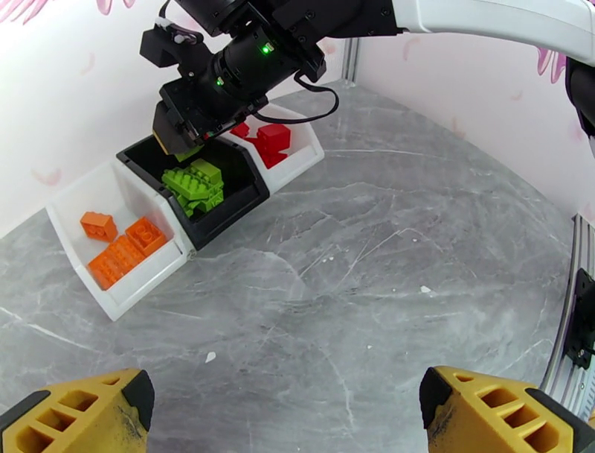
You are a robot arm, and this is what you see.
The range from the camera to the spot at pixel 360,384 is 26.5 centimetres.
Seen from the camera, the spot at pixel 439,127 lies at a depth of 61.5 centimetres.
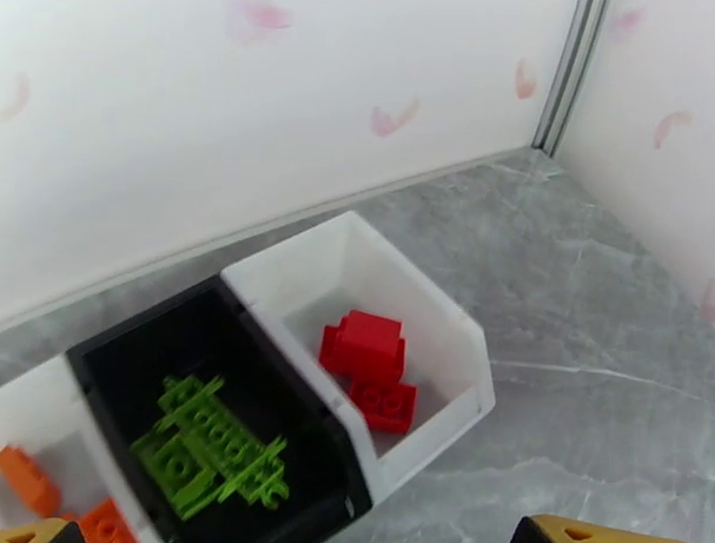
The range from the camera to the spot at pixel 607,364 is 42.5 centimetres.
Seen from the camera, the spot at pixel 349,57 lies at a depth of 42.5 centimetres.
